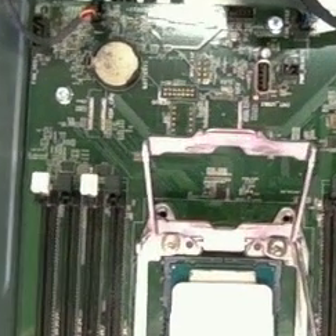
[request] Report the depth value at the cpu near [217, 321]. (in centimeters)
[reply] about 23 cm
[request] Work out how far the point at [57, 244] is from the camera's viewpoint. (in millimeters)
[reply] about 245 mm
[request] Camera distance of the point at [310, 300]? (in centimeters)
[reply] about 24 cm
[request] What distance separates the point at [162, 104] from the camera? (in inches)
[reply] about 10 in
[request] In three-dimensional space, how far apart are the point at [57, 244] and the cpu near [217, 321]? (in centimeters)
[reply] about 8 cm
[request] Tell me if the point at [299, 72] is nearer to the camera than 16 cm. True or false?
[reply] false
